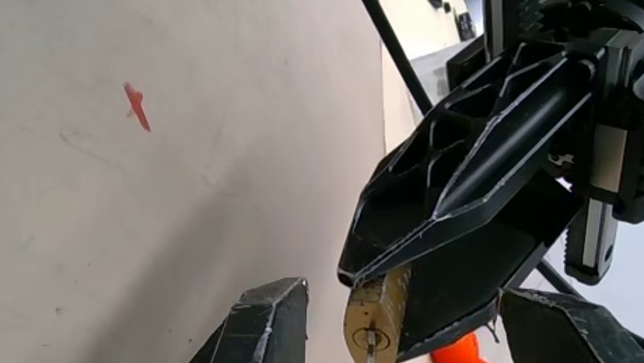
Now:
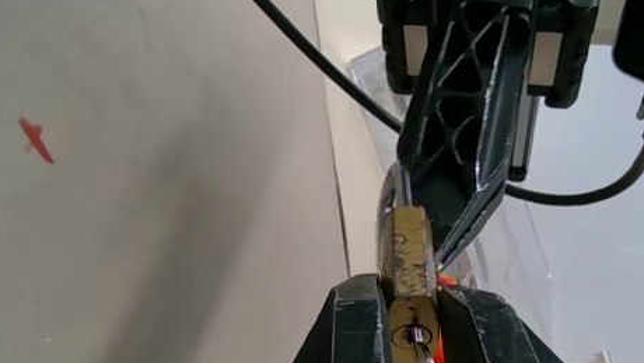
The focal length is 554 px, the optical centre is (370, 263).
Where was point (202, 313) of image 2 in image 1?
hidden
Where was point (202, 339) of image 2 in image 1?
hidden
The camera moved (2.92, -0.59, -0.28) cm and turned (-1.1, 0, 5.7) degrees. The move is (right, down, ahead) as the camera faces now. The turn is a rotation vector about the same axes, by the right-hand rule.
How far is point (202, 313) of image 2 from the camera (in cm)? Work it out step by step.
In image 1: hidden, so can't triangulate
Depth ≈ 23.1 cm
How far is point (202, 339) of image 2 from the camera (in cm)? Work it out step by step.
In image 1: hidden, so can't triangulate
Depth ≈ 22.6 cm
